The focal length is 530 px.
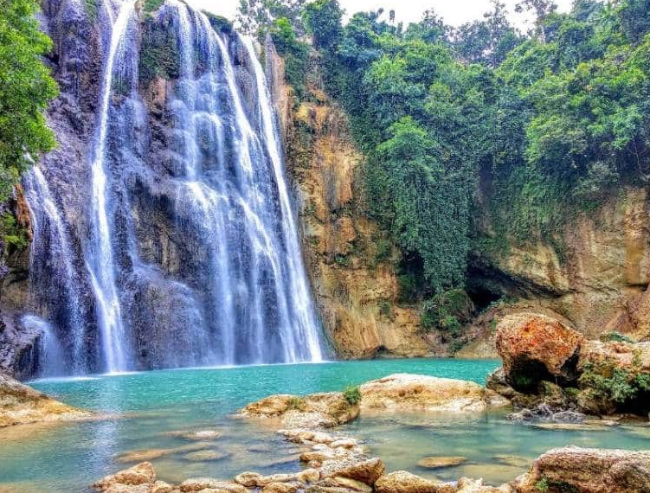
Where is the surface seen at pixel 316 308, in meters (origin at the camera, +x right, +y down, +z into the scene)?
(-0.49, 3.57, 30.60)

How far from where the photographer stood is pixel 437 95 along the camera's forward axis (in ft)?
119

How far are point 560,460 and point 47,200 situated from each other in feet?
75.4

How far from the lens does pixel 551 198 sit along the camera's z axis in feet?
103

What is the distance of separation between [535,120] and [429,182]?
7.12 metres

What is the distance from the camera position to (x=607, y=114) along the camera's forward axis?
2740 centimetres

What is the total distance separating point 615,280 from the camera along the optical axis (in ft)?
93.9

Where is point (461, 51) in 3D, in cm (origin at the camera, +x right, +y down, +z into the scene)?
(1414, -2016, 5488)

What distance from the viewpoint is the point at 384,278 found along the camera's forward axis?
1315 inches

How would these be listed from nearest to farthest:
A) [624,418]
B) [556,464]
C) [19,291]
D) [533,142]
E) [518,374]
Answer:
[556,464] → [624,418] → [518,374] → [19,291] → [533,142]

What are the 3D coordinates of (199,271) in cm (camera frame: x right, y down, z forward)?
(-629, 124, 2675)

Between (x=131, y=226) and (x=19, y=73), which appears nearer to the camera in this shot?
(x=19, y=73)

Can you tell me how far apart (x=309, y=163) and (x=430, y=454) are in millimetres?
27821

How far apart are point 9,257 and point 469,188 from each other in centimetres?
2624

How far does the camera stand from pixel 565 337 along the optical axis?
37.0 feet

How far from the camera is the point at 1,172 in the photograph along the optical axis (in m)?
14.0

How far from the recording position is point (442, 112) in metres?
35.3

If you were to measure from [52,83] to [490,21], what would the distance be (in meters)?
49.4

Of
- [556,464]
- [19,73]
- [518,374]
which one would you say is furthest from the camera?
[19,73]

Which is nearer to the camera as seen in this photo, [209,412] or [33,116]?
[209,412]

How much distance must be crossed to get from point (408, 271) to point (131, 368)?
18.3 metres

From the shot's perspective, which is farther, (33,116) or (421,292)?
(421,292)

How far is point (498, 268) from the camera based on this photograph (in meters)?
33.3
